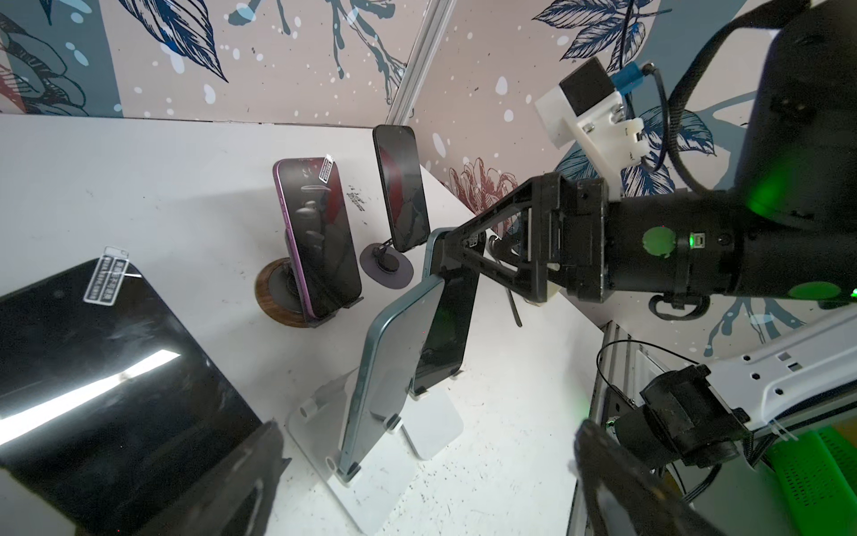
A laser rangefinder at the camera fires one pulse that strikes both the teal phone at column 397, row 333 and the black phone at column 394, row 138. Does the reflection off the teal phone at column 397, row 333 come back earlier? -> yes
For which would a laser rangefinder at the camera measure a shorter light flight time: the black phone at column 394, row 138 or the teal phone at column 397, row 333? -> the teal phone
